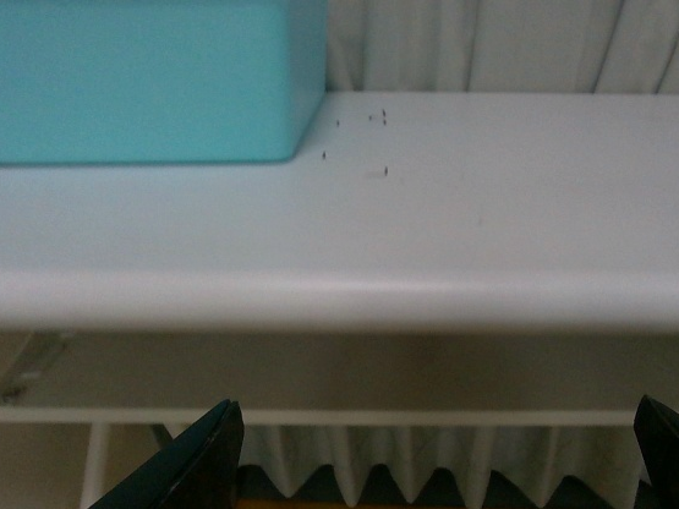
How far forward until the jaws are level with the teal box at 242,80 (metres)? Projected onto the approach axis, the distance from the fingertips to the teal box at 242,80 comes to 0.27 m.
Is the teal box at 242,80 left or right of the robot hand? Relative to my fingers, the teal box at 242,80 is on my left.
